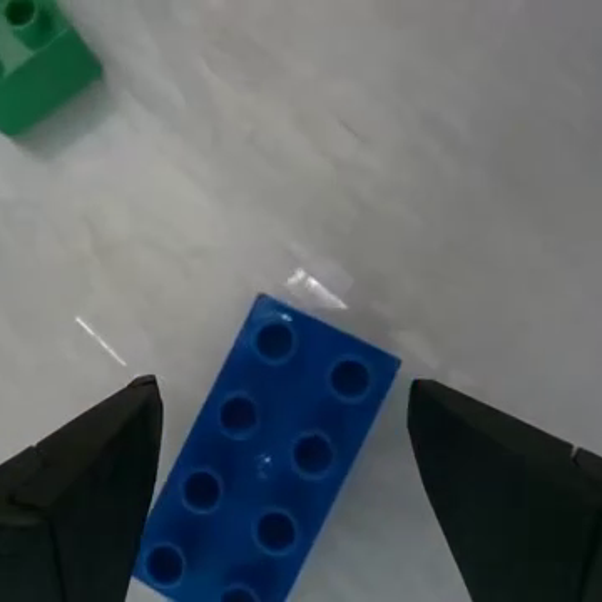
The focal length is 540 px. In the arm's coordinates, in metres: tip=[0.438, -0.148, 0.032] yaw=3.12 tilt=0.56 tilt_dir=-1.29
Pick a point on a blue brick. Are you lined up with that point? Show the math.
Blue brick: pixel (268, 452)
Where the gripper would land: (288, 400)
Gap right in the picture ~ -0.005 m
Gap up in the picture ~ -0.011 m
Picture right, in the arm's axes = (cos(yaw), sin(yaw)) = (cos(3.12), sin(3.12)) = (-1.000, 0.022)
Picture up, in the arm's axes = (-sin(yaw), cos(yaw)) = (-0.022, -1.000)
Move = gap right * picture right + gap up * picture up = -0.005 * (-1.000, 0.022) + (-0.011) * (-0.022, -1.000) = (0.005, 0.011) m
New position = tip + move = (0.438, -0.148) + (0.005, 0.011) = (0.443, -0.137) m
Distance to move = sqrt(0.005**2 + 0.011**2) = 0.012 m
Lined up (within 0.02 m)? 0.012 < 0.02, so yes
